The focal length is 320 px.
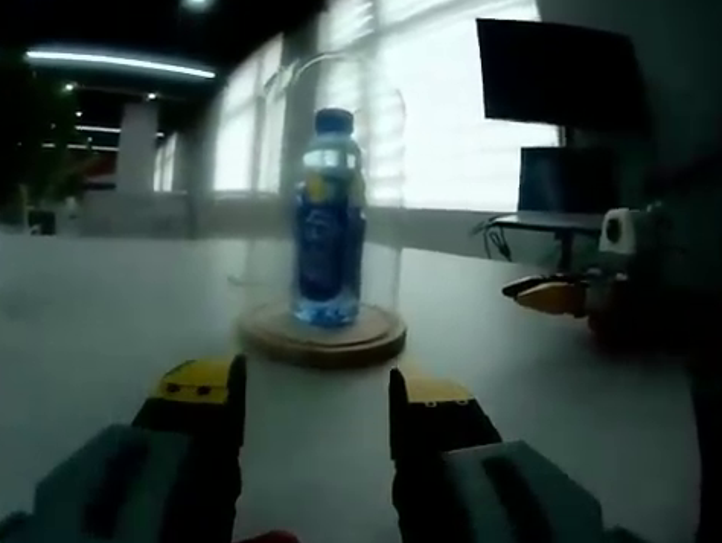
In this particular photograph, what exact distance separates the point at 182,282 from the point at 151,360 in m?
0.279

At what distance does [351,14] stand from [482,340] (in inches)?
101.71

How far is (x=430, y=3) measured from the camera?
1.422m

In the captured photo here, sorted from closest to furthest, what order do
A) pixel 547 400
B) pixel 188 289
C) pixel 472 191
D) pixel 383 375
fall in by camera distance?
pixel 547 400 < pixel 383 375 < pixel 188 289 < pixel 472 191

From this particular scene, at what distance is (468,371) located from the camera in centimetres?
26.4

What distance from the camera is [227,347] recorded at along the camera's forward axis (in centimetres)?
27.6

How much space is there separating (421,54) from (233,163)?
2603mm

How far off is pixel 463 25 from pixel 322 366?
1.835 metres

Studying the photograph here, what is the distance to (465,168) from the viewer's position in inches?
57.84

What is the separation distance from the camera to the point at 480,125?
1.380m

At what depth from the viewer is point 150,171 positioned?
4131 mm

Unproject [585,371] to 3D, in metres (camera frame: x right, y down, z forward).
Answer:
(0.210, 0.101, 0.237)

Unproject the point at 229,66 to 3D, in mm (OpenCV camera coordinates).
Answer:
(-1792, -2779, 3501)

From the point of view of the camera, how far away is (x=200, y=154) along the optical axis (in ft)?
13.994

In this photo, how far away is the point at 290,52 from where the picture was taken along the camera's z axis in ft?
8.303

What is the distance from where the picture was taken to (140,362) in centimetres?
21.2

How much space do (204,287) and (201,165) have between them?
458.1 centimetres

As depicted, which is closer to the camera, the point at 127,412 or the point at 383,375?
the point at 127,412

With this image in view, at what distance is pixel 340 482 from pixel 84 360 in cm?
21.8

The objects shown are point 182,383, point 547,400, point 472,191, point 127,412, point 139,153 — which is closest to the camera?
point 182,383

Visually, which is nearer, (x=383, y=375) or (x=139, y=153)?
(x=383, y=375)

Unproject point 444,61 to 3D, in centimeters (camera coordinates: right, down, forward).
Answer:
(48.5, -111.7, 145.1)

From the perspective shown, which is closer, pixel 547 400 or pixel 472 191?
pixel 547 400
